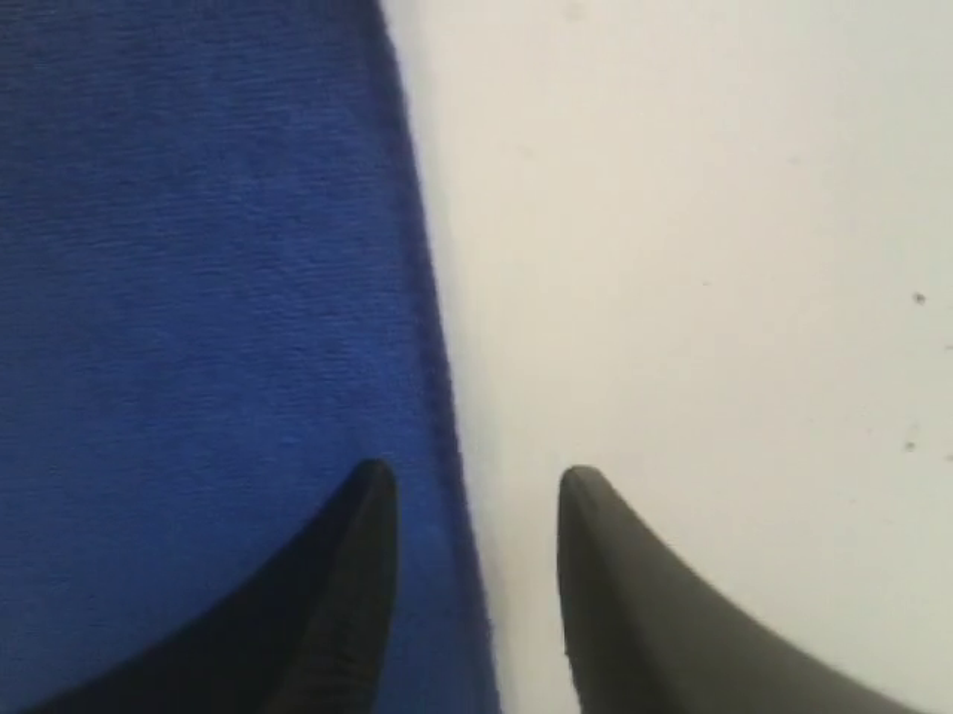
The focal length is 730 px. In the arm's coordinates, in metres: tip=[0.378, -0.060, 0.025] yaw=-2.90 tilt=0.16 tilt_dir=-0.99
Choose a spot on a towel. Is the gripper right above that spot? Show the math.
Towel: pixel (195, 298)
Where the gripper would land: (474, 481)
Gap right in the image ≈ -0.049 m
Gap up in the image ≈ 0.034 m
Image right, in the arm's axes = (cos(yaw), sin(yaw)) = (cos(-2.90), sin(-2.90)) = (-0.971, -0.239)
Image up, in the arm's axes = (-sin(yaw), cos(yaw)) = (0.239, -0.971)
Move = gap right * image right + gap up * image up = -0.049 * (-0.971, -0.239) + 0.034 * (0.239, -0.971) = (0.056, -0.021) m
Goal = tip + move = (0.378, -0.060) + (0.056, -0.021) = (0.434, -0.081) m
Length of the move = sqrt(0.056^2 + (-0.021)^2) = 0.060 m
Lined up (within 0.02 m)? 0.060 >= 0.02, so no
